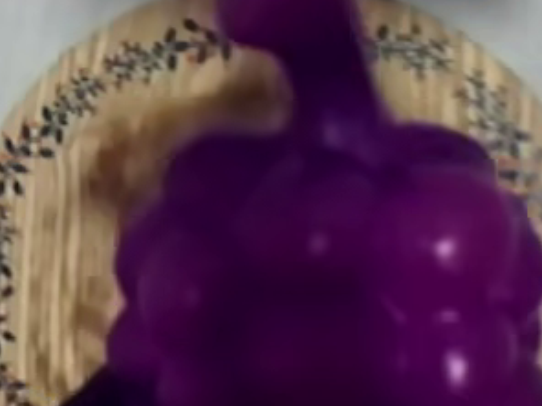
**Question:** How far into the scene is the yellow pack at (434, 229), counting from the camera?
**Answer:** Can't see any yellow pack

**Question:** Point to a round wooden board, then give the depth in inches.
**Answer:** (74, 214), 12.7 inches

